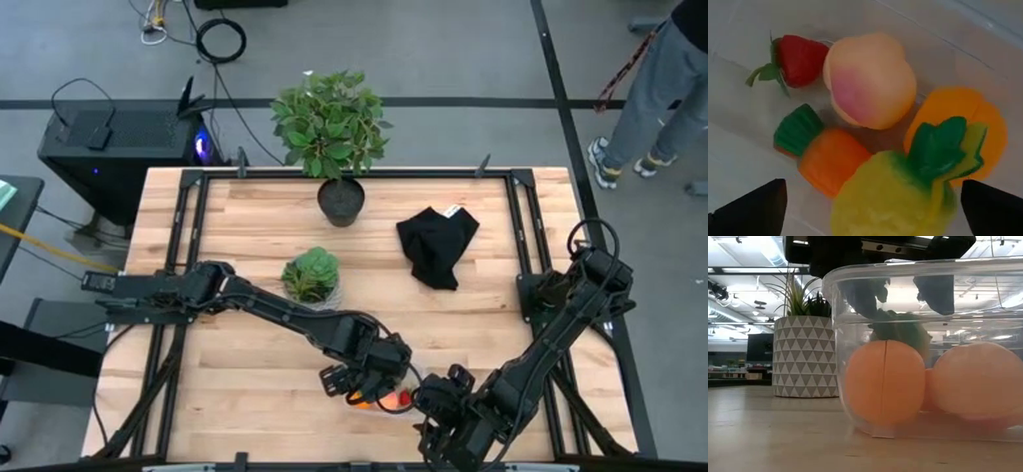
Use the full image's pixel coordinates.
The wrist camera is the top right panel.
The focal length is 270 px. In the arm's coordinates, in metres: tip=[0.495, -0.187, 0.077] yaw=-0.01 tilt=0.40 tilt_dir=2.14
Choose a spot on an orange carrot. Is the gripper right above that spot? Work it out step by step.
Orange carrot: pixel (833, 157)
Going straight down, the gripper lands at: (876, 193)
Offset right in the picture ≈ -0.028 m
Offset up in the picture ≈ 0.013 m
Picture right, in the arm's axes = (cos(yaw), sin(yaw)) = (cos(-0.01), sin(-0.01)) = (1.000, -0.010)
Picture up, in the arm's axes = (-sin(yaw), cos(yaw)) = (0.010, 1.000)
Move = offset right * picture right + offset up * picture up = -0.028 * (1.000, -0.010) + 0.013 * (0.010, 1.000) = (-0.028, 0.013) m
New position = tip + move = (0.495, -0.187) + (-0.028, 0.013) = (0.467, -0.174) m
Distance to move = sqrt((-0.028)^2 + 0.013^2) = 0.031 m
Lined up (within 0.02 m)? 0.031 >= 0.02, so no
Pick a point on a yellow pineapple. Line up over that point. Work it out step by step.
Yellow pineapple: pixel (887, 215)
Going straight down, the gripper lands at: (876, 193)
Offset right in the picture ≈ 0.005 m
Offset up in the picture ≈ -0.009 m
Picture right, in the arm's axes = (cos(yaw), sin(yaw)) = (cos(-0.01), sin(-0.01)) = (1.000, -0.010)
Picture up, in the arm's axes = (-sin(yaw), cos(yaw)) = (0.010, 1.000)
Move = offset right * picture right + offset up * picture up = 0.005 * (1.000, -0.010) + (-0.009) * (0.010, 1.000) = (0.005, -0.009) m
New position = tip + move = (0.495, -0.187) + (0.005, -0.009) = (0.500, -0.196) m
Distance to move = sqrt(0.005^2 + (-0.009)^2) = 0.010 m
Lined up before the move (within 0.02 m)? 0.010 < 0.02, so yes
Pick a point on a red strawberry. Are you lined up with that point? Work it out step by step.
Red strawberry: pixel (802, 60)
Going straight down, the gripper lands at: (876, 193)
Offset right in the picture ≈ -0.048 m
Offset up in the picture ≈ 0.070 m
Picture right, in the arm's axes = (cos(yaw), sin(yaw)) = (cos(-0.01), sin(-0.01)) = (1.000, -0.010)
Picture up, in the arm's axes = (-sin(yaw), cos(yaw)) = (0.010, 1.000)
Move = offset right * picture right + offset up * picture up = -0.048 * (1.000, -0.010) + 0.070 * (0.010, 1.000) = (-0.047, 0.070) m
New position = tip + move = (0.495, -0.187) + (-0.047, 0.070) = (0.448, -0.117) m
Distance to move = sqrt((-0.047)^2 + 0.070^2) = 0.084 m
Lined up (within 0.02 m)? 0.084 >= 0.02, so no
